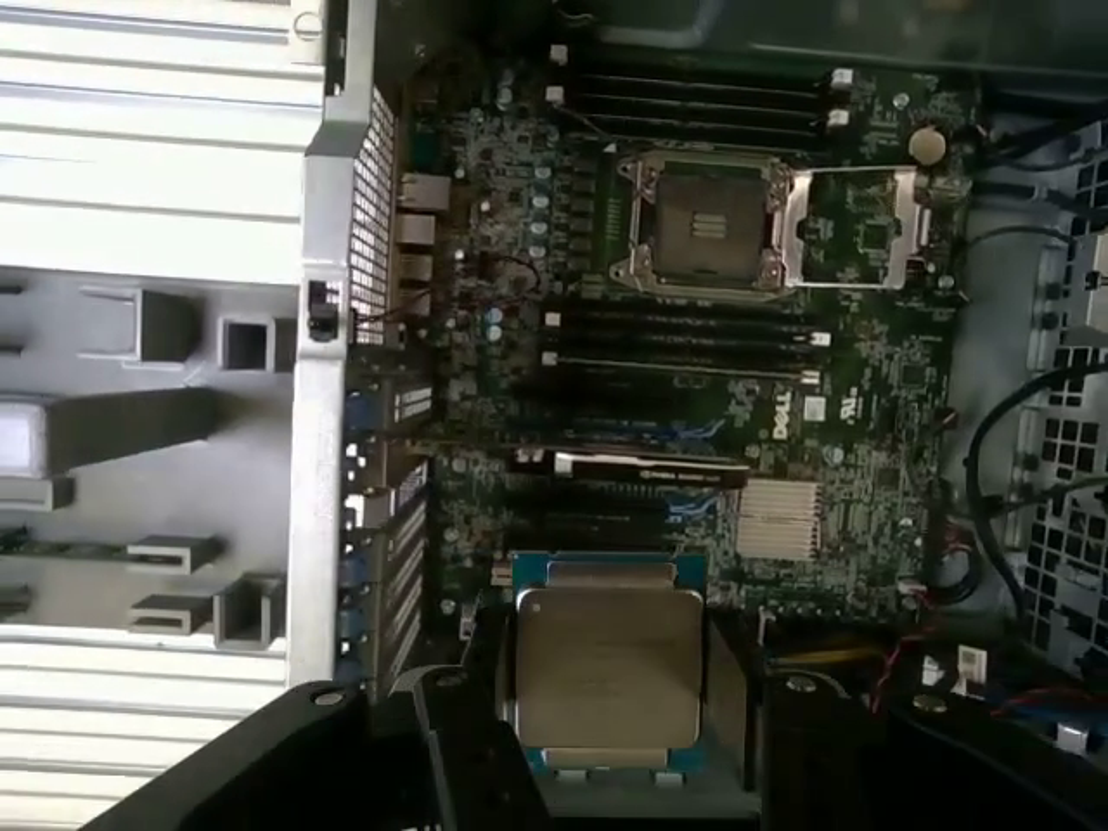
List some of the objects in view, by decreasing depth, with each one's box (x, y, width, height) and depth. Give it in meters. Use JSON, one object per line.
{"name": "black cable", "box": [924, 545, 61, 63], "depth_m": 0.389}
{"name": "black cable", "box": [973, 182, 135, 41], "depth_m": 0.384}
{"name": "black cable", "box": [985, 100, 123, 64], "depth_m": 0.384}
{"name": "black cable", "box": [982, 88, 107, 33], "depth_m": 0.383}
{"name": "silver heatsink", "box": [736, 478, 86, 83], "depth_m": 0.382}
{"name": "black cable", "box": [964, 362, 144, 261], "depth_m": 0.380}
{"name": "green motherboard", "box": [409, 71, 569, 556], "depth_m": 0.360}

